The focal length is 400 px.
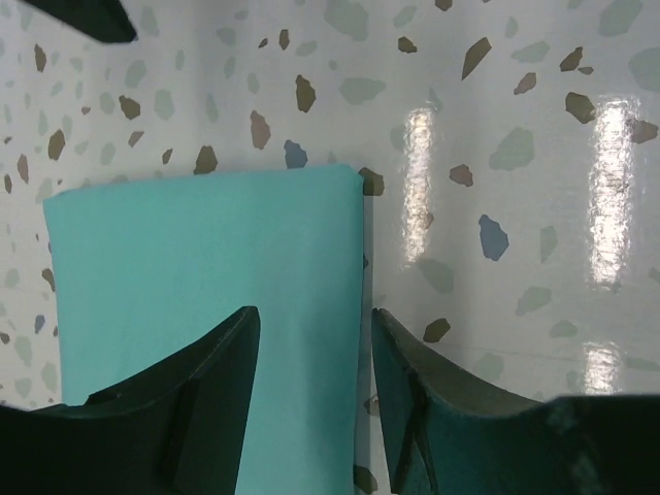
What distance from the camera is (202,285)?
205mm

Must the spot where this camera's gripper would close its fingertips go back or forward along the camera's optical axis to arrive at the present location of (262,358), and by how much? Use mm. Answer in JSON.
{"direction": "forward", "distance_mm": 39}

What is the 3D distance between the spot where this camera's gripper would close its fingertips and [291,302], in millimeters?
37

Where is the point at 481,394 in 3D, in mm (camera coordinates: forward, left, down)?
(73, -26, 26)

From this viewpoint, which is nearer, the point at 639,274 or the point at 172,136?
the point at 639,274

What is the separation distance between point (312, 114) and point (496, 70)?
3.38 inches

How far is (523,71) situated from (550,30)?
0.018 metres

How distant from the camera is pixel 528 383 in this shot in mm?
168

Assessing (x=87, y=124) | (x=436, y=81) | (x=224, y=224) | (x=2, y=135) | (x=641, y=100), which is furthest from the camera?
(x=2, y=135)

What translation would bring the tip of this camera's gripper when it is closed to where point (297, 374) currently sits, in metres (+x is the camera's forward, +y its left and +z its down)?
(0.034, 0.010, 0.032)

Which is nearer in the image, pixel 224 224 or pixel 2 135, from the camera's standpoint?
pixel 224 224

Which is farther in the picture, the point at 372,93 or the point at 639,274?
the point at 372,93

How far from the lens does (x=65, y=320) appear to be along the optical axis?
249 millimetres

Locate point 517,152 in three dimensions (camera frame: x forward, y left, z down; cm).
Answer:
(16.7, -7.5, -4.1)

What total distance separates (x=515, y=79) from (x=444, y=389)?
0.468 feet

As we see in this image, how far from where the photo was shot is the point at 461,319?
6.99 inches

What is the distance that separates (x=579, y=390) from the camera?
0.161 meters

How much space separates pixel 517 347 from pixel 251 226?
13.0 centimetres

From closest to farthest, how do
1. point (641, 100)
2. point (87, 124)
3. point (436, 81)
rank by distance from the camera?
point (641, 100) → point (436, 81) → point (87, 124)

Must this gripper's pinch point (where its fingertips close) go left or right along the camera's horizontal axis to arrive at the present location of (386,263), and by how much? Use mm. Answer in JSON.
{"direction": "right", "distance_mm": 31}

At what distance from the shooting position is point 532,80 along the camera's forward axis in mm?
163

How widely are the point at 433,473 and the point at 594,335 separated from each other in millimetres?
130

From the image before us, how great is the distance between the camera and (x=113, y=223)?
22.4cm

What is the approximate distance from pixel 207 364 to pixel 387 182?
0.124 meters

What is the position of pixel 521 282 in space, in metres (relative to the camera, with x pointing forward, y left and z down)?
(0.168, -0.077, 0.013)

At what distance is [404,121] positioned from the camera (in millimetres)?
183

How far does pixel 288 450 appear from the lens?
18.6cm
